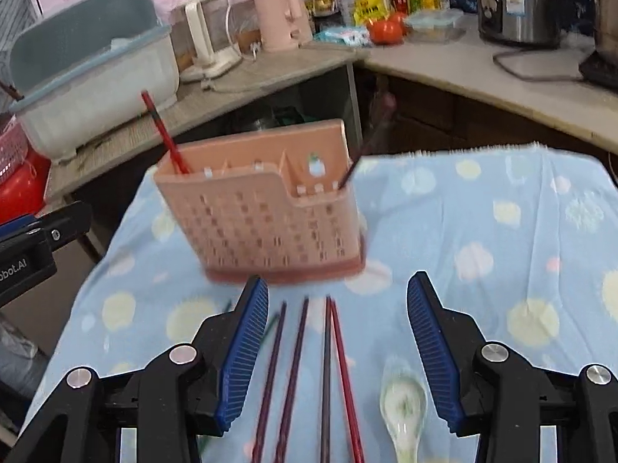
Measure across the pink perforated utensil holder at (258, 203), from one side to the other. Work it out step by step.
Physical size ~ 15.4 cm
Opposite edges: (246, 134), (269, 281)
Size in pixels = sqrt((269 - 246)**2 + (281 - 134)**2) = 149 px
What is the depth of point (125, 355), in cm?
32.0
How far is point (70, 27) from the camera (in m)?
0.646
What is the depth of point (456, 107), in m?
0.846
